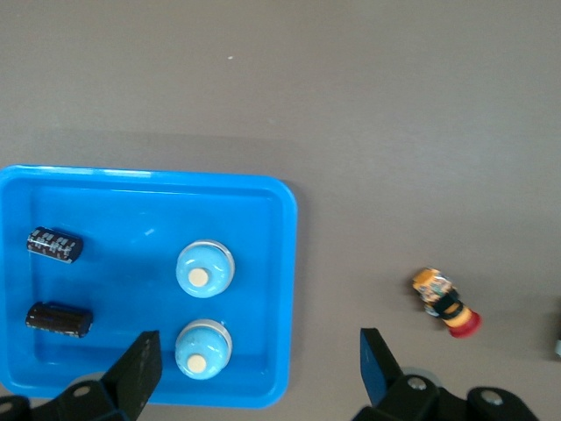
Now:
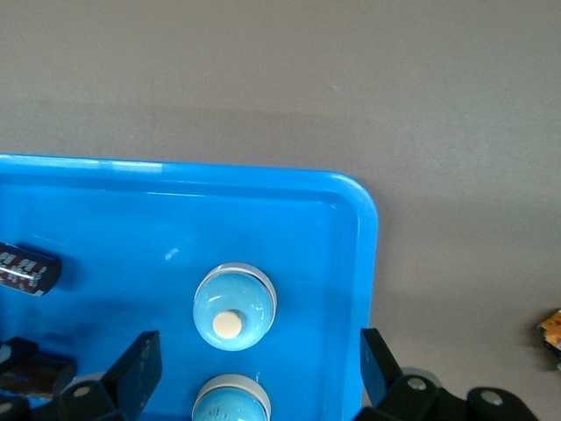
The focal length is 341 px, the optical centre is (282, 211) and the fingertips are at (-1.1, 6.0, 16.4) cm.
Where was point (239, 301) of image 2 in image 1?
[206, 263]
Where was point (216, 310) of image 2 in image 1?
[191, 268]
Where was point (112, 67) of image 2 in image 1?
[120, 106]
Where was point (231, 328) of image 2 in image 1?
[200, 280]
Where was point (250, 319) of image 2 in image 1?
[213, 275]
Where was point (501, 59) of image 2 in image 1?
[379, 102]
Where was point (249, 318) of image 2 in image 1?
[213, 274]
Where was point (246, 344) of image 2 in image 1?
[212, 292]
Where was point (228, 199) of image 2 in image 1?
[199, 196]
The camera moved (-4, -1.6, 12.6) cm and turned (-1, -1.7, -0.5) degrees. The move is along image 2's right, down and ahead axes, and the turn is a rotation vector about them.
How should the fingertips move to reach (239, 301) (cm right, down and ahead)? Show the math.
In image 1: (206, 263)
Lens distortion: small
With the camera's turn undone = (206, 263) rotated by (1, 1.7, 0.5) degrees = (216, 256)
Disparity in y = 256 - 301 = -45 px
Pixels from centre = 256 - 211 = 45 px
Depth = (focal length * move down - pixels from centre * move ahead) / disparity = (341 * (-1.6) - 45 * 12.6) / (-45) = (-545.6 - 567) / (-45) = -1112.6 / (-45) = 24.7 cm
Right of the camera = (x - centre x) * depth / focal length = (239 - 282) * 24.7 / 341 = -3.1 cm
Down from the camera = (y - centre y) * depth / focal length = (301 - 211) * 24.7 / 341 = 6.5 cm
From the fingertips = (right, down, depth) - fingertips = (-3.1, 6.5, 24.7) - (-1.1, 6.0, 16.4) = (-2.0, 0.5, 8.3) cm
Between the fingers? no
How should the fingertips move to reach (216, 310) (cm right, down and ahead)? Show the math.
In image 1: (191, 268)
Lens distortion: small
With the camera's turn undone = (191, 268) rotated by (1, 1.7, 0.5) degrees = (202, 261)
Disparity in y = 261 - 310 = -49 px
Pixels from centre = 261 - 211 = 50 px
Depth = (focal length * move down - pixels from centre * move ahead) / disparity = (341 * (-1.6) - 50 * 12.6) / (-49) = (-545.6 - 630) / (-49) = -1175.6 / (-49) = 24.0 cm
Right of the camera = (x - centre x) * depth / focal length = (216 - 282) * 24.0 / 341 = -4.6 cm
Down from the camera = (y - centre y) * depth / focal length = (310 - 211) * 24.0 / 341 = 7.0 cm
From the fingertips = (right, down, depth) - fingertips = (-4.6, 7.0, 24.0) - (-1.1, 6.0, 16.4) = (-3.5, 1.0, 7.6) cm
Between the fingers? no
